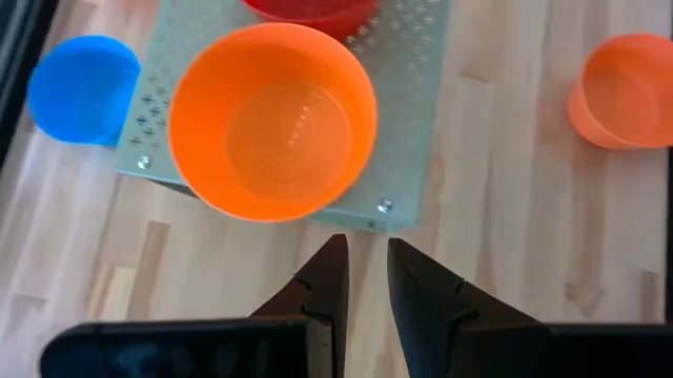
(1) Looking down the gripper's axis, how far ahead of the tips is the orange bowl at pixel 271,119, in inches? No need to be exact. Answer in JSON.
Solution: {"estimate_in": 5}
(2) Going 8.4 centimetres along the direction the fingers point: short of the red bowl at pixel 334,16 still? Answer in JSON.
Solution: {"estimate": true}
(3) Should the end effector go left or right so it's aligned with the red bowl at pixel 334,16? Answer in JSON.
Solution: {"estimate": "left"}
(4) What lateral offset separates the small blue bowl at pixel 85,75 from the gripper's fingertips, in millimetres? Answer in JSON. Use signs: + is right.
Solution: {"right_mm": -300}
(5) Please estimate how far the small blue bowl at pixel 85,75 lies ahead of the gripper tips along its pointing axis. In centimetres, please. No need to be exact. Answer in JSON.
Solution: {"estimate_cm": 31}
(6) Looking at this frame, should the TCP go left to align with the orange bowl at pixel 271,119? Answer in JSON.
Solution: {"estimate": true}
